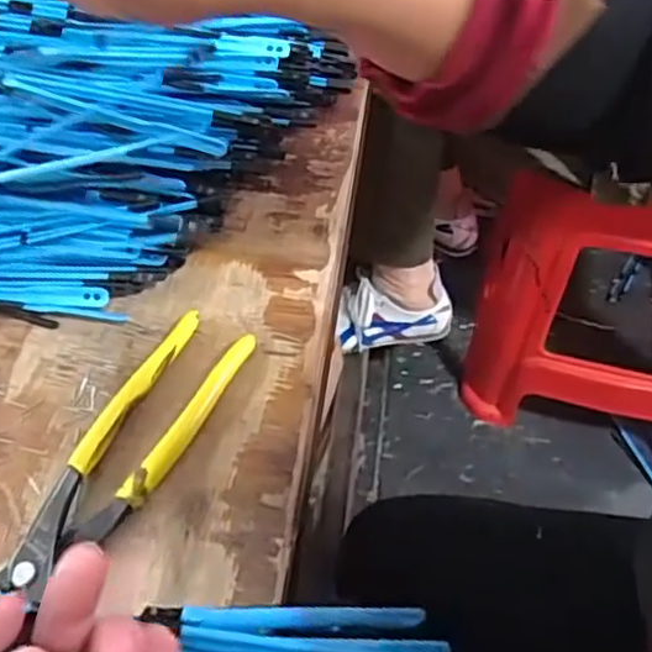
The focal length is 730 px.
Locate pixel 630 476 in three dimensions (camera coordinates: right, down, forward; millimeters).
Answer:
(486, 223, 1240)

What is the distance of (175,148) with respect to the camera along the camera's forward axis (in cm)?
41.7

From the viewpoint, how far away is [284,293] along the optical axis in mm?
449

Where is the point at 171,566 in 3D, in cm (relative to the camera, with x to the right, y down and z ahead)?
(-7.1, 10.3, 35.9)

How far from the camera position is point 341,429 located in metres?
1.10

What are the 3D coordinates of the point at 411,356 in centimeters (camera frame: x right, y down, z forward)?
(15.8, 4.2, 138.3)

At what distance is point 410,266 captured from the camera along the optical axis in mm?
1038

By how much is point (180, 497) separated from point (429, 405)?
98.4 cm

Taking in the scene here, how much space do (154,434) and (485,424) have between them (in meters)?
0.97

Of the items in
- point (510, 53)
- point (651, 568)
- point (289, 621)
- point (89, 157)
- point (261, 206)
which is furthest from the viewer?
point (261, 206)

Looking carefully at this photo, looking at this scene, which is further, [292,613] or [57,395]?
[57,395]

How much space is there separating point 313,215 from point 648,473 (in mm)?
953

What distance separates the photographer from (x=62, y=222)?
0.42 m

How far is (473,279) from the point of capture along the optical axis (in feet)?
4.58

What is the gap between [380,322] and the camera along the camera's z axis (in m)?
1.13

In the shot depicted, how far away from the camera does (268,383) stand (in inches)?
16.31

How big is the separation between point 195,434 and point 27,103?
0.725 ft

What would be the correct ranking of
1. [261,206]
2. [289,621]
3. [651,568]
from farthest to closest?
[261,206] > [289,621] > [651,568]

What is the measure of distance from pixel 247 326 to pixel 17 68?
0.21 metres

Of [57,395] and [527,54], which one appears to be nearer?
[527,54]

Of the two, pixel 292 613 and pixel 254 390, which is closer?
pixel 292 613

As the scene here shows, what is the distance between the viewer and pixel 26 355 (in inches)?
16.99

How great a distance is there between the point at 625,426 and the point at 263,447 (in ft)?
3.34
